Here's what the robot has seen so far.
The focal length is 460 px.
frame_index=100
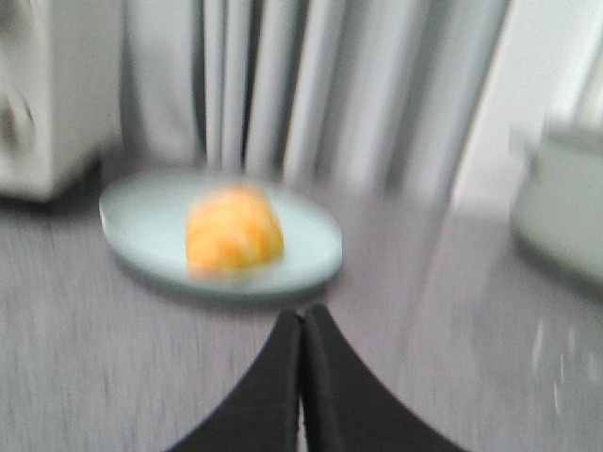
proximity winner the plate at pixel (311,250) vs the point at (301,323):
point at (301,323)
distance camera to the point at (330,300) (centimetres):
37.5
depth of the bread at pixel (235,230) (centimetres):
36.5
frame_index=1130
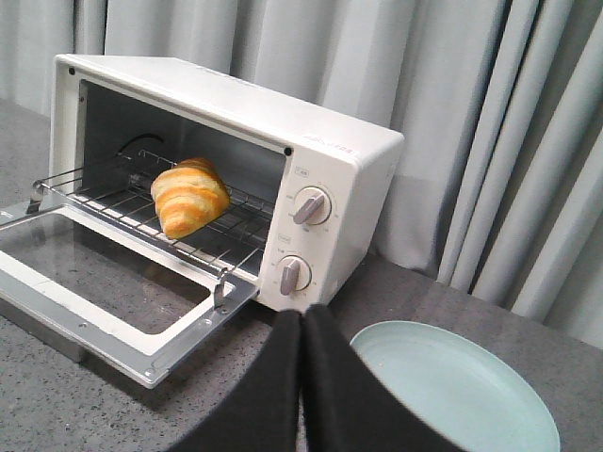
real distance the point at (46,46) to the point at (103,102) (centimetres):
43.5
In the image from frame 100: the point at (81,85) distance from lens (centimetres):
40.8
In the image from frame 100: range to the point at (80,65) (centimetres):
40.0
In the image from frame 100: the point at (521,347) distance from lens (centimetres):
36.7
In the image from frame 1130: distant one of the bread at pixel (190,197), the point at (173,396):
bread at pixel (190,197)
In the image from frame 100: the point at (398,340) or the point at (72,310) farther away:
point at (398,340)
